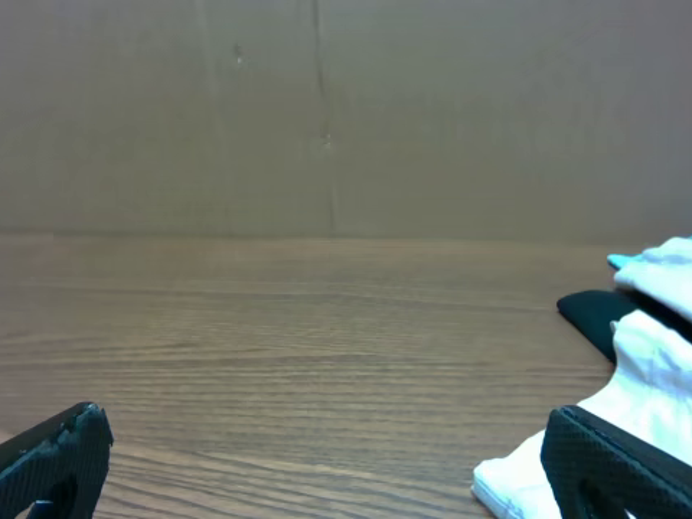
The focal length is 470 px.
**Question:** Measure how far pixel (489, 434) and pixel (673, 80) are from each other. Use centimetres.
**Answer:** Estimated: 44 centimetres.

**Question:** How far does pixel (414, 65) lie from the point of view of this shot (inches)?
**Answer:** Roughly 21 inches.

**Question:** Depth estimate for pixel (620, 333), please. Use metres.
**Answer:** 0.35 metres.

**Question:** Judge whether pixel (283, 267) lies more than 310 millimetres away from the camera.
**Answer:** Yes.

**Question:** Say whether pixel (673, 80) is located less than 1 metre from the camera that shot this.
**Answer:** Yes.

